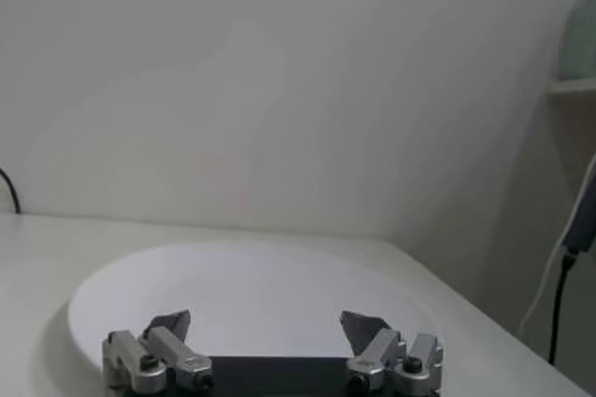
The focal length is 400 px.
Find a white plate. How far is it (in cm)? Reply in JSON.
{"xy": [266, 291], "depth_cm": 42.7}
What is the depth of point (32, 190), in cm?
64.6
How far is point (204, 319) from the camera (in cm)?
36.1
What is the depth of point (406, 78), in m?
0.63
